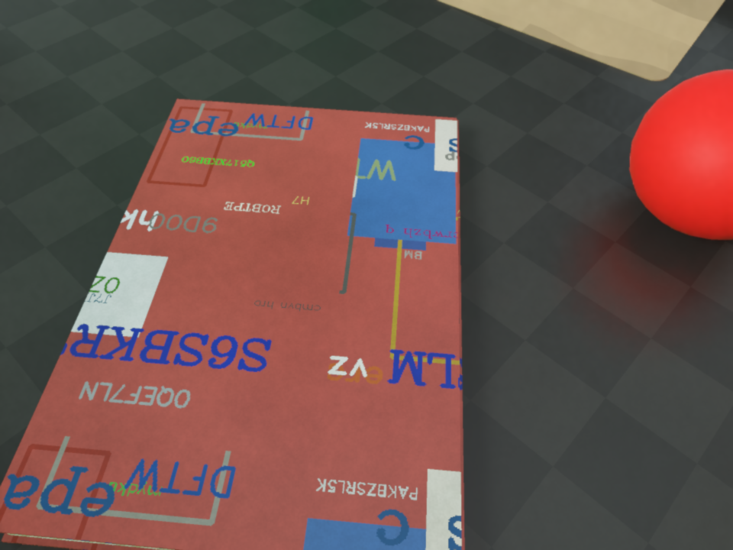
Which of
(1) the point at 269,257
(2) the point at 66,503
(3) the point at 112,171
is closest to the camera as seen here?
(2) the point at 66,503

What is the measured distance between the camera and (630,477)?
19.6cm

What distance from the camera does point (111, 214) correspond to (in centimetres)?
26.3

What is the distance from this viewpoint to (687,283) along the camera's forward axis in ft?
0.80

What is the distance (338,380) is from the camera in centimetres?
20.0

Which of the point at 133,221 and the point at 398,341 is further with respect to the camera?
the point at 133,221

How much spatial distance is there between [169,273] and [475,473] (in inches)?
5.22

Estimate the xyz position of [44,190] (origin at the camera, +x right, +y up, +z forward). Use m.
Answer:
(-0.146, 0.038, 0.271)

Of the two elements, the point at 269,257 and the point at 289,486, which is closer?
the point at 289,486

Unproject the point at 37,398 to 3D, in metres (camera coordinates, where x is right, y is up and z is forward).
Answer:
(-0.116, -0.043, 0.209)

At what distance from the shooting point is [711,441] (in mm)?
203

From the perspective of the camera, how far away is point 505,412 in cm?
20.9

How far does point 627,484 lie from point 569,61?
24.2 cm

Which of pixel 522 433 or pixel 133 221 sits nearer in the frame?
pixel 522 433

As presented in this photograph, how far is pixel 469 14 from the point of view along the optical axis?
0.37m

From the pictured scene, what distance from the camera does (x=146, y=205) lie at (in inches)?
9.75

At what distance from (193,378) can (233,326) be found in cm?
2.3

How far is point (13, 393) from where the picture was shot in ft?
0.69

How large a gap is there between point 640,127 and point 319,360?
164 millimetres

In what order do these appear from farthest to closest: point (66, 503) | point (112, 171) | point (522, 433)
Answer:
point (112, 171), point (522, 433), point (66, 503)

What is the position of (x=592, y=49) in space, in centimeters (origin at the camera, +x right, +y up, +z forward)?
(13.2, 13.2, 34.7)

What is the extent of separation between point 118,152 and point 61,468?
0.16 m

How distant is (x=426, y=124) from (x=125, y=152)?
0.477 feet
